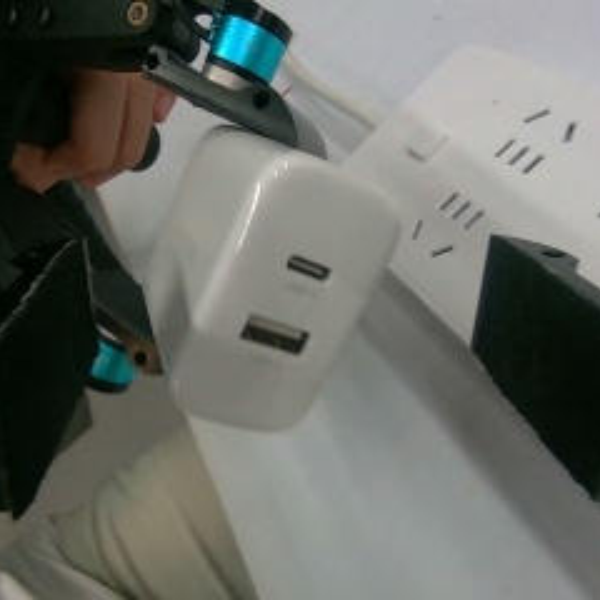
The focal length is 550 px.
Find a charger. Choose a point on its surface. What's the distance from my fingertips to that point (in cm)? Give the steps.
Where the fingertips would meet: at (284, 331), depth ≈ 11.2 cm
Charger: at (276, 243), depth ≈ 8.6 cm
Forward = object depth − fingertip depth = 8.6 − 11.2 = -2.6 cm
Right of the fingertips ≈ -0.3 cm
Down from the fingertips ≈ -1.5 cm
Straight-line distance = √(forward² + right² + down²) = √((-2.6)² + (-0.3)² + (-1.5)²) = 3.0 cm
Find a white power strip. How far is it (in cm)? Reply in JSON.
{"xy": [516, 156], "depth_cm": 18.0}
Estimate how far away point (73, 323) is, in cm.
10.0
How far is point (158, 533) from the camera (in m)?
0.389
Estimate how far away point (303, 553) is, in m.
0.199
